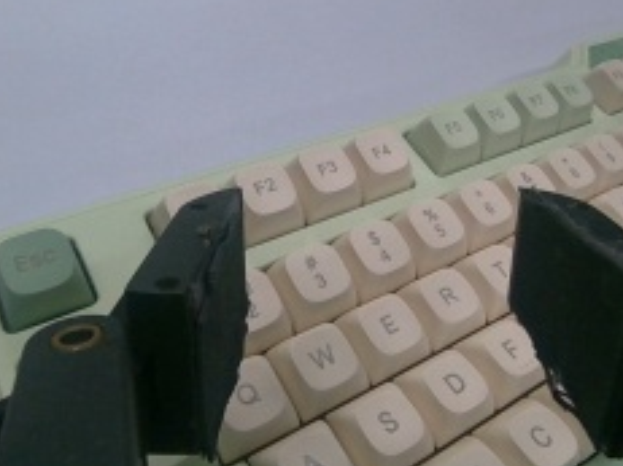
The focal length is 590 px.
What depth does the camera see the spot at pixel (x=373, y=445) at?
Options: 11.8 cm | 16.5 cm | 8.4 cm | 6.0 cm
11.8 cm
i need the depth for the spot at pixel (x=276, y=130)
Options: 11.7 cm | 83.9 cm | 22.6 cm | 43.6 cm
22.6 cm
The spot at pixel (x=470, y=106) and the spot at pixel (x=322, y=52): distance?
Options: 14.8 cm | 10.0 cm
10.0 cm
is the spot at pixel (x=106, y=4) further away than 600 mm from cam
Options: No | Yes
No
